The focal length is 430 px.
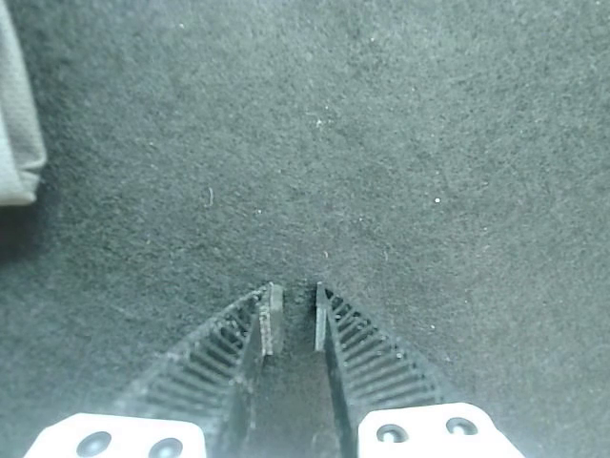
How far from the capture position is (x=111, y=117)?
11.3 cm

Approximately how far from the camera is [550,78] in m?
0.121

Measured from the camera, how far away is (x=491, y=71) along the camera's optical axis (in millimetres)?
120

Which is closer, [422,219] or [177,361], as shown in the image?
[177,361]

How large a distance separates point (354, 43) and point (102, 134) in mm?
71

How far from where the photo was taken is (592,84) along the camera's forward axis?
0.122 metres

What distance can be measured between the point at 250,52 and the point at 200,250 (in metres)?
0.055

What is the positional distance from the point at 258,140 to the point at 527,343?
0.327 ft

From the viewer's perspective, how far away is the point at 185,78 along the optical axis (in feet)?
0.372

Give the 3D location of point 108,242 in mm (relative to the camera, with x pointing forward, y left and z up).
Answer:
(118, 52, -5)

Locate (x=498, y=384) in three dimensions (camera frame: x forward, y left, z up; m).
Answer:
(0.132, -0.060, -0.049)

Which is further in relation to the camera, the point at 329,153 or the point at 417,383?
the point at 329,153

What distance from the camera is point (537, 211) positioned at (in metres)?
0.126

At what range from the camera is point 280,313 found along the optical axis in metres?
0.114

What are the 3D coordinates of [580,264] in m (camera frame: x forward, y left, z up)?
(0.129, -0.083, -0.012)

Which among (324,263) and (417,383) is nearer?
(417,383)

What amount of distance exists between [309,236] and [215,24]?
6.1 cm

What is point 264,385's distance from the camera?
126 mm

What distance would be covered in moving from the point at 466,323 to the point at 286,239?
2.34 inches

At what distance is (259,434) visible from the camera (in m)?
0.128

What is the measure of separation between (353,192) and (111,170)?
65mm
